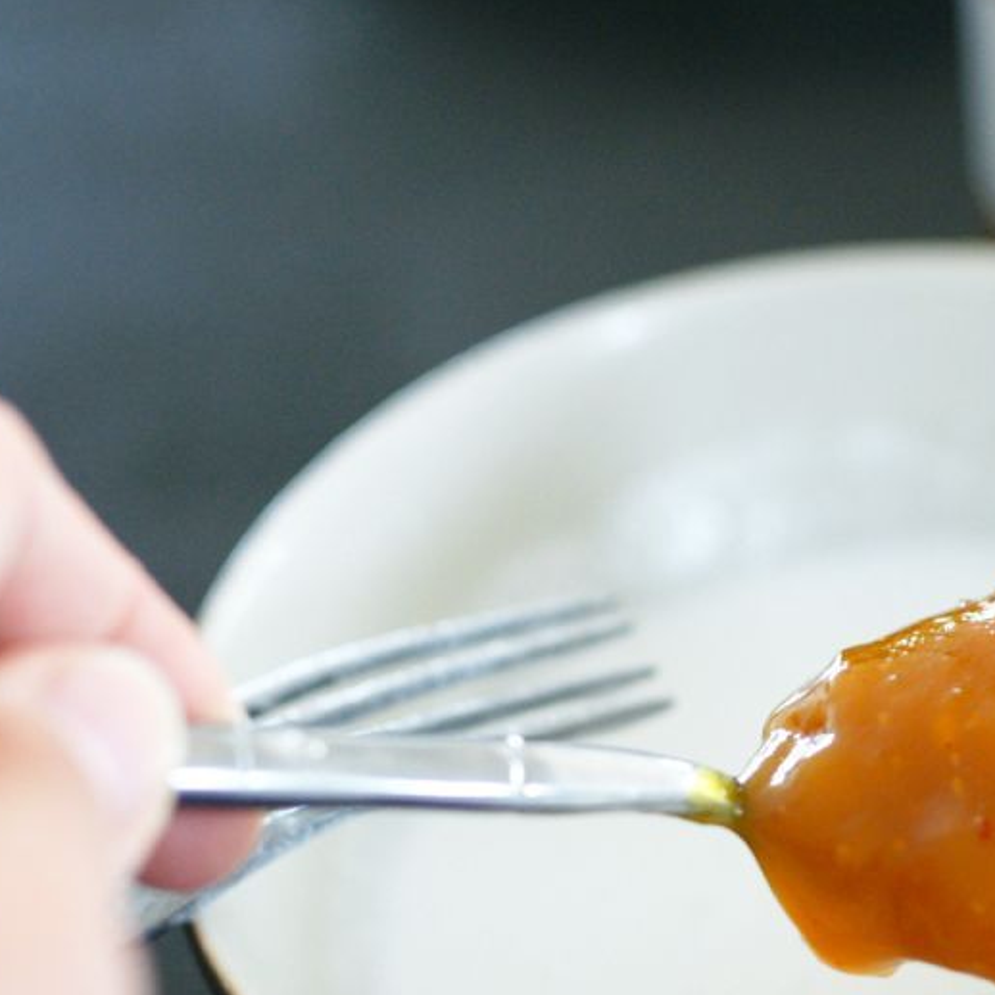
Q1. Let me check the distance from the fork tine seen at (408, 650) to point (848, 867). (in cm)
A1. 8.3

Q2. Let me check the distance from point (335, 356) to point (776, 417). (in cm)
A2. 9.3

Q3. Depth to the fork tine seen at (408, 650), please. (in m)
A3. 0.396

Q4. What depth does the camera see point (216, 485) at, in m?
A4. 0.503

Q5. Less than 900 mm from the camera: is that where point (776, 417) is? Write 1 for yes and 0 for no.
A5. 1

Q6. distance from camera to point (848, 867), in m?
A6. 0.331

